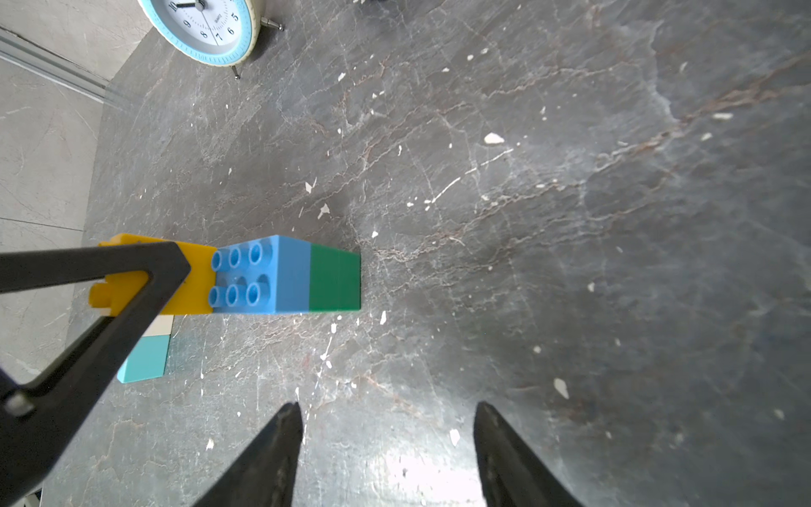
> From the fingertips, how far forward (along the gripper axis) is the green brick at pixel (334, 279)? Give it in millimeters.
about 67 mm
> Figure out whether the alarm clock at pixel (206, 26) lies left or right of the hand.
left
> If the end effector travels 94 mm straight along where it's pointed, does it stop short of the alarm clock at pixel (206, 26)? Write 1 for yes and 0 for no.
1
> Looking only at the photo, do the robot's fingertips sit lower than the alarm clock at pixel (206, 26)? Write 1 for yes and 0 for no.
1
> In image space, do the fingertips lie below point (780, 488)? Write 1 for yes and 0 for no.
0
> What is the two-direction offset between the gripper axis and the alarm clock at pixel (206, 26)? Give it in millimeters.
left 149 mm and up 138 mm
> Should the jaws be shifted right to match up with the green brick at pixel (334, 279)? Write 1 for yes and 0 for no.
0
